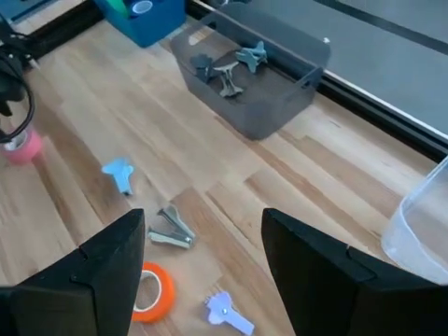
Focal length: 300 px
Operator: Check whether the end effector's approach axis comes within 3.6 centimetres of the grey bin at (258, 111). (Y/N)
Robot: N.
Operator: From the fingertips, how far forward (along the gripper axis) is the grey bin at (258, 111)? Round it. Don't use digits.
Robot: Twenty-eight centimetres.
